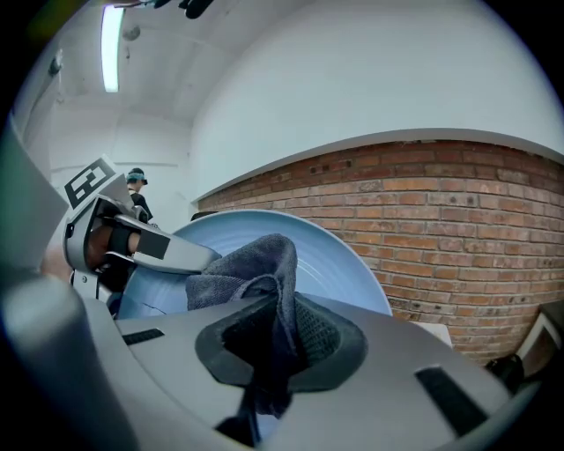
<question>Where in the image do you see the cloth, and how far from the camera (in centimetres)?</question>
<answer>(260, 286), 10.2 cm</answer>
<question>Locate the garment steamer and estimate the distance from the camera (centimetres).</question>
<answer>I don't see the garment steamer anywhere in the frame.</answer>
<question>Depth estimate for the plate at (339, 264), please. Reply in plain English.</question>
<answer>The plate at (339, 264) sits about 12.0 cm away.</answer>
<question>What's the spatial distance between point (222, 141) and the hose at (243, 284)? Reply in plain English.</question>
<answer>I can't spot any hose.</answer>
